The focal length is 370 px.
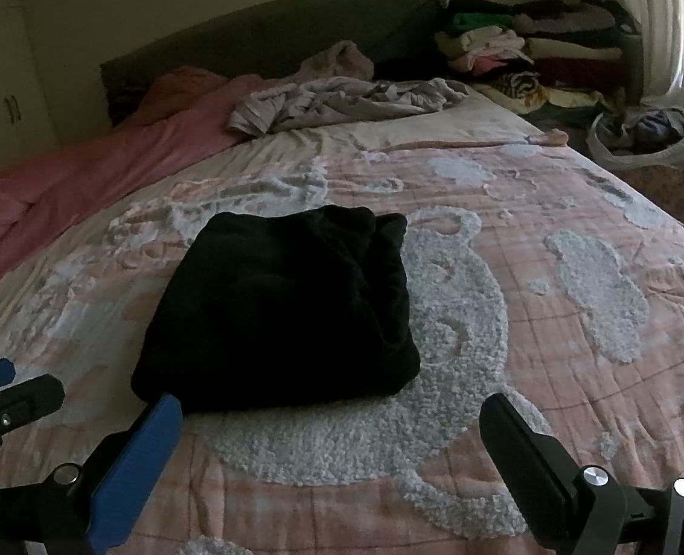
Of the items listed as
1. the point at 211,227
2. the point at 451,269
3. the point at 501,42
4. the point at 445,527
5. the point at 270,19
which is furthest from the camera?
the point at 270,19

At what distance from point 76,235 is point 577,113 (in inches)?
73.01

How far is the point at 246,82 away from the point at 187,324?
1.657 metres

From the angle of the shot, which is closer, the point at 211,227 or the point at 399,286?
the point at 399,286

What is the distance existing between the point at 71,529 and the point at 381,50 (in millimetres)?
2125

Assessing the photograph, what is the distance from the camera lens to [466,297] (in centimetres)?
29.0

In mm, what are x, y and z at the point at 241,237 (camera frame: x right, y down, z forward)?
(-96, -39, 346)

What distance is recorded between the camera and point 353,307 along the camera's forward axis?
8.38 inches

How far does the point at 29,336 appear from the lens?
0.366 meters

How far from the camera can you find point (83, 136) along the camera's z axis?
211.9 cm

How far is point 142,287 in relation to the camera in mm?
406

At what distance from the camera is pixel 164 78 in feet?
5.315

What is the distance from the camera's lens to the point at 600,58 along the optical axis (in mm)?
1162

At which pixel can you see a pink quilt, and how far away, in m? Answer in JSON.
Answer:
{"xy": [51, 199], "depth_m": 0.779}

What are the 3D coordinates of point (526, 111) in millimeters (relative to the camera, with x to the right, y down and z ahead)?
(791, -717, 1333)

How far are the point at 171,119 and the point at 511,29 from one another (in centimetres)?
149.8

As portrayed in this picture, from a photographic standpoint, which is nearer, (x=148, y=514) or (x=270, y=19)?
(x=148, y=514)

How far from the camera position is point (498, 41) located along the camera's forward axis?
1.311 meters
